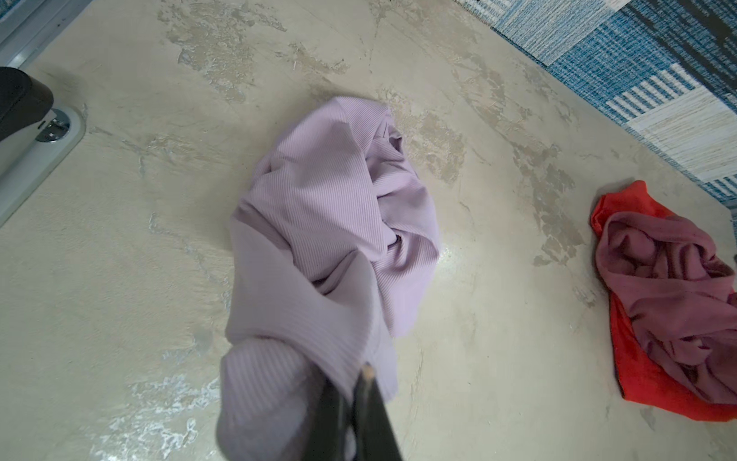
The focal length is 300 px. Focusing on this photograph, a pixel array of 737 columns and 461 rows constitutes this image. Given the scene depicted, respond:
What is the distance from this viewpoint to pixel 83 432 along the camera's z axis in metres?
0.21

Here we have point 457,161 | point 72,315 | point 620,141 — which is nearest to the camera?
point 72,315

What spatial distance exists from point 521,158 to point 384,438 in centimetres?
47.2

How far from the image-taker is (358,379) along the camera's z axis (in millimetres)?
86

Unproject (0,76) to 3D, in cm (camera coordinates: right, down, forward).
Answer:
(-24.1, -9.4, 17.7)

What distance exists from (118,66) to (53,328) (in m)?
0.21

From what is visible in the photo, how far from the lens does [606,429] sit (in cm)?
41.2

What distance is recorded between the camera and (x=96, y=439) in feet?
0.69

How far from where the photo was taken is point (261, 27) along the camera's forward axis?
1.062 ft

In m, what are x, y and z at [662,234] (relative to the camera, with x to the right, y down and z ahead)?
(0.410, 0.004, 0.451)

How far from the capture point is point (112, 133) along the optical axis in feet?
0.80

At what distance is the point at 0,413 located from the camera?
0.19m

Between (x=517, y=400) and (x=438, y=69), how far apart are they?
40.6cm

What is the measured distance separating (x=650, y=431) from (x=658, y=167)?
0.45m

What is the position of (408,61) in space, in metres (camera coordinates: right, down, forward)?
(0.053, -0.218, 0.406)

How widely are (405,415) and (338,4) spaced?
17.90 inches

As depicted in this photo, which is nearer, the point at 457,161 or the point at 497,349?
the point at 497,349

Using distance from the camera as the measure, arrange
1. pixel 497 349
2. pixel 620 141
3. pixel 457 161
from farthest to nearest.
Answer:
pixel 620 141 > pixel 457 161 > pixel 497 349

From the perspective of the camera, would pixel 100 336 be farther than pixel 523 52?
No

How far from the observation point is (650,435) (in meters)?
0.44

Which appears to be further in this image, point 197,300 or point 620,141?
point 620,141

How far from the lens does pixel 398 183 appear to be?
0.955 ft

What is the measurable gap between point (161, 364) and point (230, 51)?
28.4 centimetres
